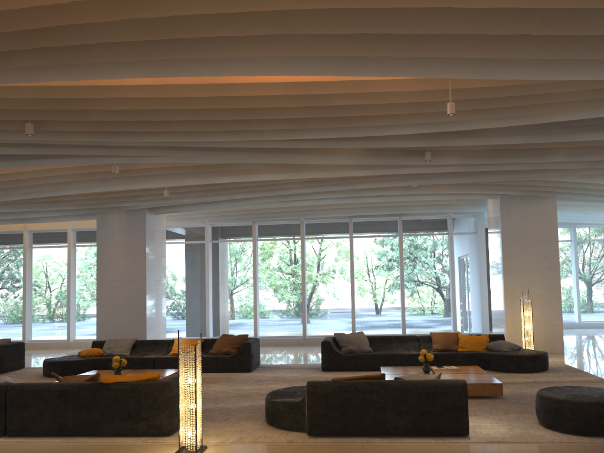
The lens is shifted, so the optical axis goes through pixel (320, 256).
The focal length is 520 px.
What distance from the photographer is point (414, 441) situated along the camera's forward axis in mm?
5246

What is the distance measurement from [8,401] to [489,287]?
604 inches

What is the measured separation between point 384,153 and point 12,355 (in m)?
8.61

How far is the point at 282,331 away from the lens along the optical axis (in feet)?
48.8

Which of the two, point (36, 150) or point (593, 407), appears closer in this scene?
point (593, 407)

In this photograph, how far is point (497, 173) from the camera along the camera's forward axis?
31.4 ft

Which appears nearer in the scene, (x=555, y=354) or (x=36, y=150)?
(x=36, y=150)

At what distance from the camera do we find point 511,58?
15.4 feet

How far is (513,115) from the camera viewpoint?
630 centimetres

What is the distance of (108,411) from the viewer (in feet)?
18.6

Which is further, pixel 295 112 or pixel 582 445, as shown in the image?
pixel 295 112

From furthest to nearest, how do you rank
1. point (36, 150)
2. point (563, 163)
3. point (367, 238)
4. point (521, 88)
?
1. point (367, 238)
2. point (563, 163)
3. point (36, 150)
4. point (521, 88)

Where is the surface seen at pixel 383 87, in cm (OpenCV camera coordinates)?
(73, -197, 608)

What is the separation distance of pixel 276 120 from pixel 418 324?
9323mm

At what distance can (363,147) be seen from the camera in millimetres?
7944

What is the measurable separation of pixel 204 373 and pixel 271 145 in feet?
16.0

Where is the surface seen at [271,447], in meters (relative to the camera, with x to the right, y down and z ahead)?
(-0.49, 1.90, 5.19)

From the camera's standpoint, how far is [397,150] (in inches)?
319

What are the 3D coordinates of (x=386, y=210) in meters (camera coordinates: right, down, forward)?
(1.77, -1.23, 13.91)

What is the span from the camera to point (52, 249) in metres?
15.6

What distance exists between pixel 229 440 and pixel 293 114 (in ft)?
12.6

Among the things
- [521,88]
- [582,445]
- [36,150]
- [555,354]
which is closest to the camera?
[582,445]

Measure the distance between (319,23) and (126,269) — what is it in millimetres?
9765
